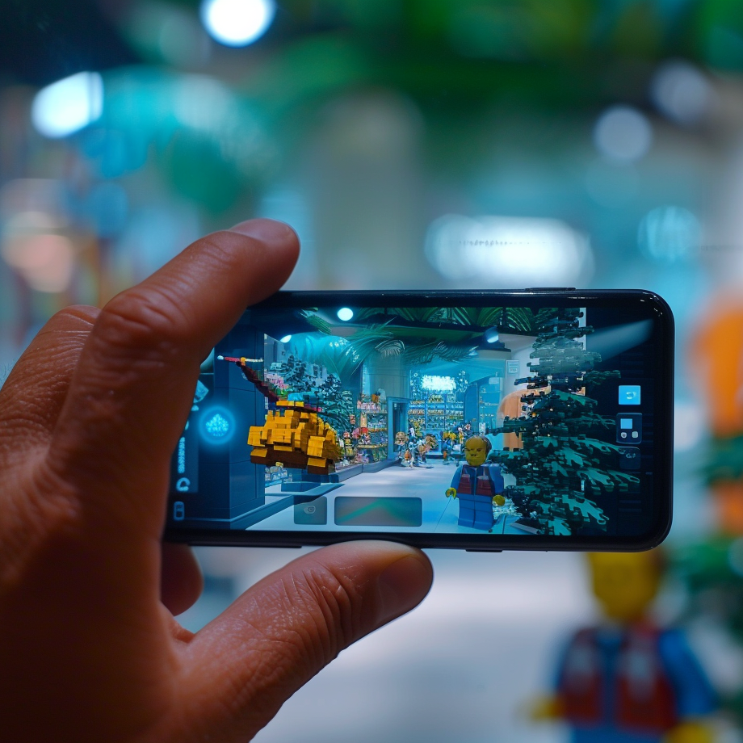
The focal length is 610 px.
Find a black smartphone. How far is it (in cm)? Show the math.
Position in the image: (434, 421)
Opposite edges: (182, 438), (670, 409)
Size in the image = √((670 - 182)² + (438 - 409)²) = 489 px
Actual size ≈ 14.8 cm
Depth = focal length · actual size / size in the image = 610 · 14.8 / 489 = 18.5 cm
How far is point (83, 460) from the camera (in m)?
0.120
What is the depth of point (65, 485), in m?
0.121
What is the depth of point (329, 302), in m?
0.182
